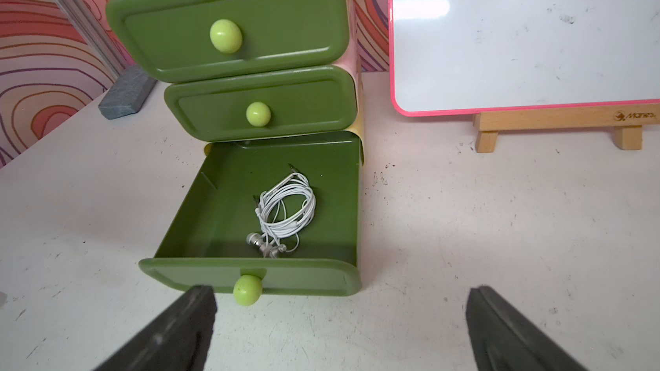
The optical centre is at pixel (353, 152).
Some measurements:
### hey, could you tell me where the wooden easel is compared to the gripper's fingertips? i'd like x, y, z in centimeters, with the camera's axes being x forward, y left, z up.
[20.7, -26.2, 8.6]

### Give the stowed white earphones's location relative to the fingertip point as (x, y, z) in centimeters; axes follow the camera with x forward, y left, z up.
[23.2, 7.2, -1.6]

